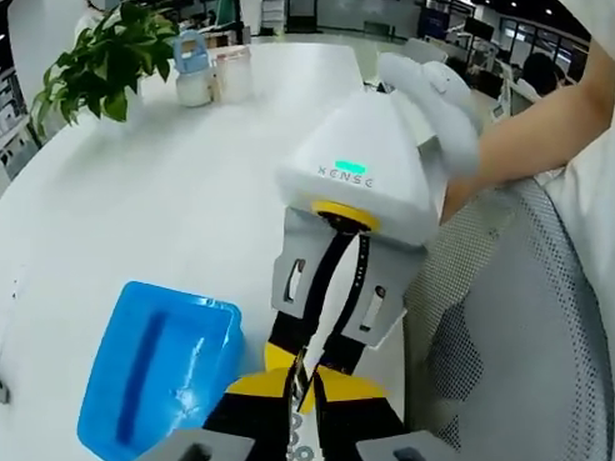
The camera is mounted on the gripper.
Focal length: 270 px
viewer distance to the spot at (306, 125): 0.495 m.
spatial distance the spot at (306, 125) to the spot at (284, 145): 0.089 m.
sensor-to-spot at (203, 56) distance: 0.497 m.
